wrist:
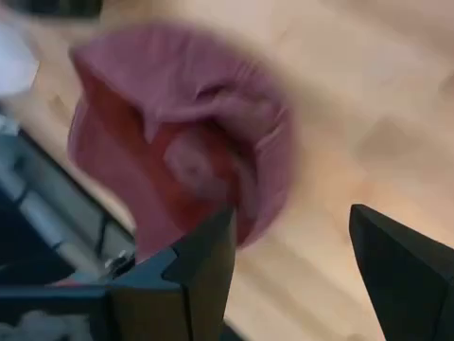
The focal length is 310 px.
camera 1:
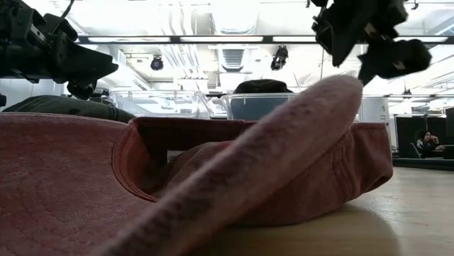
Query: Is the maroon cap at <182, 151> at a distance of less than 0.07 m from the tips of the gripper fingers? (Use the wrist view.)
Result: no
